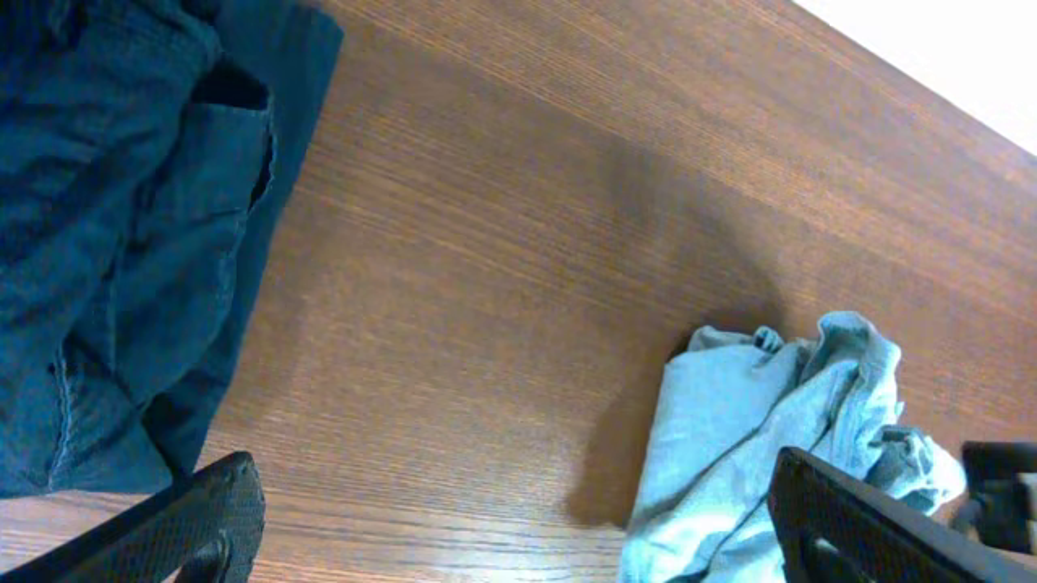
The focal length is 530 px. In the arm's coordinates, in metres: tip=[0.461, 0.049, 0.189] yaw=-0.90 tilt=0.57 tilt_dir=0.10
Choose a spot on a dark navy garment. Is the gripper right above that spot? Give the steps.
Dark navy garment: at (164, 89)
Where the gripper would land: (396, 361)
Gap right in the image ≈ -0.087 m
Gap up in the image ≈ 0.101 m
Image right, in the arm's axes = (cos(yaw), sin(yaw)) = (cos(-0.90), sin(-0.90)) = (0.622, -0.783)
Image up, in the arm's axes = (-sin(yaw), cos(yaw)) = (0.783, 0.622)
Move = gap right × image right + gap up × image up = -0.087 × (0.622, -0.783) + 0.101 × (0.783, 0.622) = (0.025, 0.131) m
Target = tip + move = (0.461, 0.049) + (0.025, 0.131) = (0.486, 0.180) m
Distance to move = √(0.025² + 0.131²) = 0.133 m
Lined up (within 0.02 m)? 0.133 ≥ 0.02, so no
